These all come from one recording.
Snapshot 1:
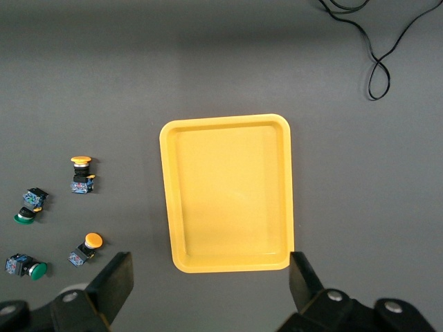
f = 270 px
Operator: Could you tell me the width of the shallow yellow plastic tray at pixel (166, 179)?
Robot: Around 10.5 inches.
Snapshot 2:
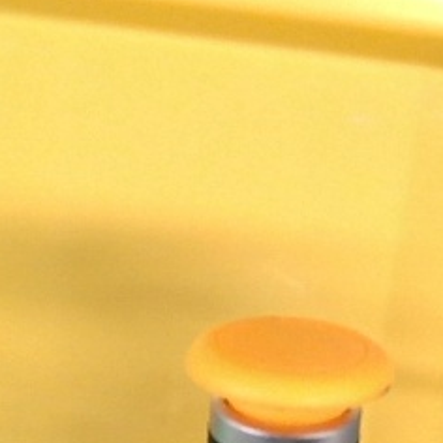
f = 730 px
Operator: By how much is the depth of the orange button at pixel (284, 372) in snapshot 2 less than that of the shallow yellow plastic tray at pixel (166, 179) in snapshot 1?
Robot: 17.2 inches.
